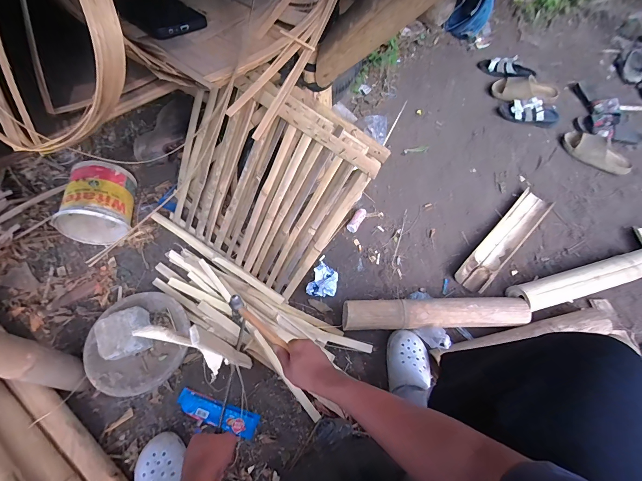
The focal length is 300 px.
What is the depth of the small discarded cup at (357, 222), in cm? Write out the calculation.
Edges: (364, 209), (349, 231)
Physical span ≈ 9.6 cm
Span in the image = sqrt((364 - 349)^2 + (231 - 209)^2) = 27 px
Depth = focal length * physical span / span in the image = 300 * 9.6 / 27 = 106.7 cm
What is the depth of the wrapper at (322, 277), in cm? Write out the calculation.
Edges: (322, 260), (322, 297)
Physical span ≈ 11.2 cm
Span in the image = 297 - 260 = 37 px
Depth = focal length * physical span / span in the image = 300 * 11.2 / 37 = 90.8 cm
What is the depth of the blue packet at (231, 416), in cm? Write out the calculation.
Edges: (177, 399), (256, 428)
Physical span ≈ 21.0 cm
Span in the image = sqrt((256 - 177)^2 + (428 - 399)^2) = 84 px
Depth = focal length * physical span / span in the image = 300 * 21.0 / 84 = 75.0 cm
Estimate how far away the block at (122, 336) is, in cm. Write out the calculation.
Edges: (95, 339), (151, 324)
Physical span ≈ 14.5 cm
Span in the image = sqrt((151 - 95)^2 + (339 - 324)^2) = 58 px
Depth = focal length * physical span / span in the image = 300 * 14.5 / 58 = 75.0 cm
